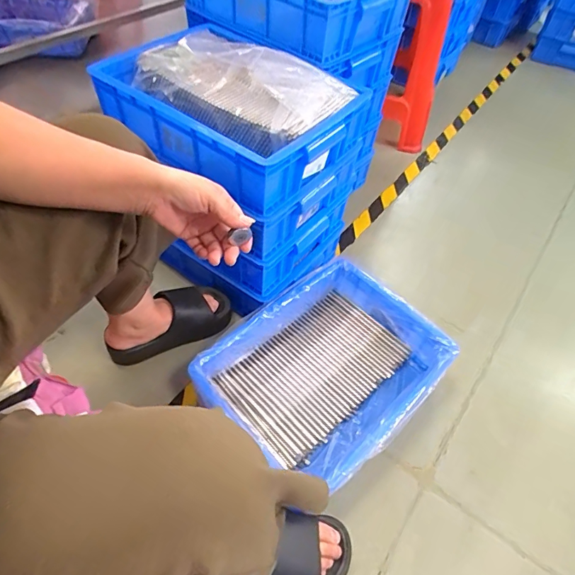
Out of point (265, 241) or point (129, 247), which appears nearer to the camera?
point (129, 247)

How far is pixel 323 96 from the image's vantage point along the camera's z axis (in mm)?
677

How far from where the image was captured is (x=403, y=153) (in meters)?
1.353

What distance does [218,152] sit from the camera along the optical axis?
628 millimetres

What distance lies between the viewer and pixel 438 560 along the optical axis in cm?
65.9

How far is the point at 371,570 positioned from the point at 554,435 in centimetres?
43.4

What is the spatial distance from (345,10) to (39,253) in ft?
2.047

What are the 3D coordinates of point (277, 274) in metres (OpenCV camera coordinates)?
(-0.018, -0.025, 0.810)

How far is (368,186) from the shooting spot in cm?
124.6

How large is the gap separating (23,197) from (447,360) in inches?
26.90

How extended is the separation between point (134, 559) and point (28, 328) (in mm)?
351

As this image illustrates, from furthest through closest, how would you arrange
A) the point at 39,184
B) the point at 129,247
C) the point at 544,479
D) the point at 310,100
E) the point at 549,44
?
1. the point at 549,44
2. the point at 544,479
3. the point at 310,100
4. the point at 129,247
5. the point at 39,184

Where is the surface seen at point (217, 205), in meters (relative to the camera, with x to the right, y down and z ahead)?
(-0.078, -0.092, 0.472)

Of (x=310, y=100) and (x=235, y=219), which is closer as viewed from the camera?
(x=235, y=219)

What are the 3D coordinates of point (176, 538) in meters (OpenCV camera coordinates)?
(-0.065, 0.146, 0.244)

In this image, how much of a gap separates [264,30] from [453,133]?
2.915 feet

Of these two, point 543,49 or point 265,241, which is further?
point 543,49

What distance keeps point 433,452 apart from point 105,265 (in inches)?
24.67

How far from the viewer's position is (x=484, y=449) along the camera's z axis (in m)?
0.761

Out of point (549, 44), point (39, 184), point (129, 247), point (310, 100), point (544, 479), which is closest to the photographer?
point (39, 184)

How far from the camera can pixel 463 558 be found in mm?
661

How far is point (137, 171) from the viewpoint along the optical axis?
435 mm

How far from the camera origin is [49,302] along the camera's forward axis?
501mm
